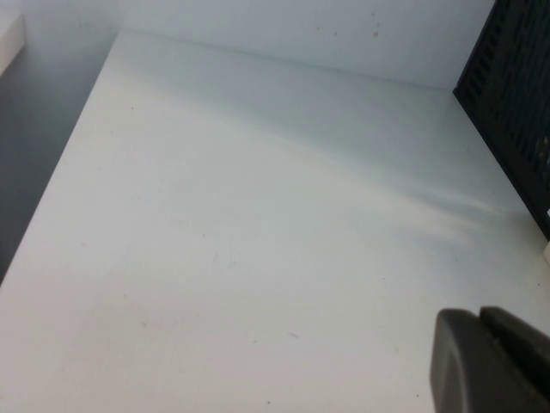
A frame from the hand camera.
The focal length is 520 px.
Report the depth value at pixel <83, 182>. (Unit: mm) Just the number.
351
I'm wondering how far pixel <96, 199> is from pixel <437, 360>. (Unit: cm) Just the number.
27.9
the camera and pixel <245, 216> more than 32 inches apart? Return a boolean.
false
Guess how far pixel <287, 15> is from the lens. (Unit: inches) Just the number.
21.4
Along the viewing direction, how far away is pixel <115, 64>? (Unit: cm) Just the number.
48.4
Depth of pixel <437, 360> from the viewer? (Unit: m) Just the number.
0.111
